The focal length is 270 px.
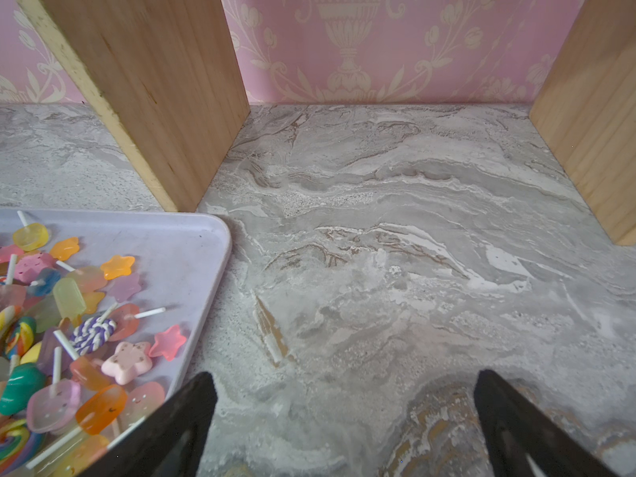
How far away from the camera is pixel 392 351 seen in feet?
0.57

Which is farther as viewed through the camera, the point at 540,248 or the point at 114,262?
the point at 114,262

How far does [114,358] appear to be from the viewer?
6.68 inches

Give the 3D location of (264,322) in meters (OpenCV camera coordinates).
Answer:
(-0.037, 0.055, 0.195)

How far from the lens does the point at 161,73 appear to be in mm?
214

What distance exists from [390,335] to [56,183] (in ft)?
1.22

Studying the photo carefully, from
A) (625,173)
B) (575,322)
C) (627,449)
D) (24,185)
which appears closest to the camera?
(627,449)

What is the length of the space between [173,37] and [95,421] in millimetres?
252

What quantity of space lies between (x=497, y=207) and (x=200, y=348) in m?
0.27

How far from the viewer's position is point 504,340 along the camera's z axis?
0.17 metres

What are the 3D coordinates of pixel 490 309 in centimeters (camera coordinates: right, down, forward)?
(12.5, 4.7, 18.2)

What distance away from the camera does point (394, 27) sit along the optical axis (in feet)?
1.09

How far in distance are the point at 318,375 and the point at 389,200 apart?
0.521 ft

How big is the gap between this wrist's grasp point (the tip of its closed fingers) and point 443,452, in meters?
0.09

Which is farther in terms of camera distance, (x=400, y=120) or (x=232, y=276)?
(x=400, y=120)

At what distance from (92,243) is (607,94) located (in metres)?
0.47

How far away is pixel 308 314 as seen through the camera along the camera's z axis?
0.20 meters

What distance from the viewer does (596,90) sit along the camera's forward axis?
0.728ft

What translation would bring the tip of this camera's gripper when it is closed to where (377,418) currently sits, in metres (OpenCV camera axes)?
(0.025, 0.047, 0.057)

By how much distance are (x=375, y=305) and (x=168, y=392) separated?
5.34 inches

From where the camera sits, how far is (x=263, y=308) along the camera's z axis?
0.20 metres

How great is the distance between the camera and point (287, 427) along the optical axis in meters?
0.16

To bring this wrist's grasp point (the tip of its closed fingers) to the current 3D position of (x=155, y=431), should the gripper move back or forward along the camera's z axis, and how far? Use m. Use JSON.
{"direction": "back", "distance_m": 0.022}

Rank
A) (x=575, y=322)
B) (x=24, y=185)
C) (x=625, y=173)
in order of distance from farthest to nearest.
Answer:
(x=24, y=185), (x=625, y=173), (x=575, y=322)

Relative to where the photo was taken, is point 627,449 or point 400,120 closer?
point 627,449

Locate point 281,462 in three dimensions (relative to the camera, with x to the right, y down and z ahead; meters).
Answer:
(-0.019, 0.111, 0.147)

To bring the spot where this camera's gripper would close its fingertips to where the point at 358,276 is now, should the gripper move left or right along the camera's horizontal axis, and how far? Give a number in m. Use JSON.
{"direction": "right", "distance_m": 0.024}
